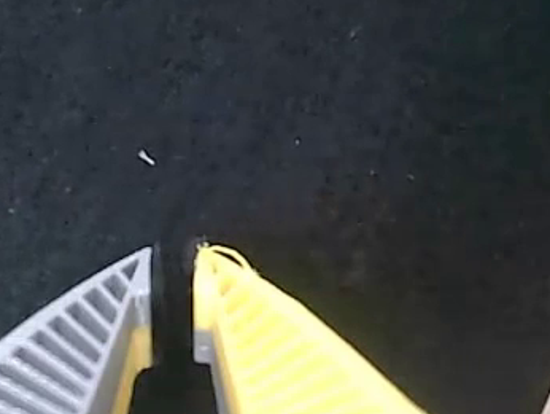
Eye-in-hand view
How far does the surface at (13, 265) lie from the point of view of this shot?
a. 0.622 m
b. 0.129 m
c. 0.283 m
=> b.
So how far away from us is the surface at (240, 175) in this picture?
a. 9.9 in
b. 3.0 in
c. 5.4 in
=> c.
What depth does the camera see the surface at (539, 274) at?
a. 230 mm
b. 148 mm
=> b.
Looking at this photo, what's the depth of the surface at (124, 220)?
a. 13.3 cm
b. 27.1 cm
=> a.
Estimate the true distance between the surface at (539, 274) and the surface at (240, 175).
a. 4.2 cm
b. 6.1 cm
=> b.
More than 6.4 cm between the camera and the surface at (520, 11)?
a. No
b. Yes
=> b.
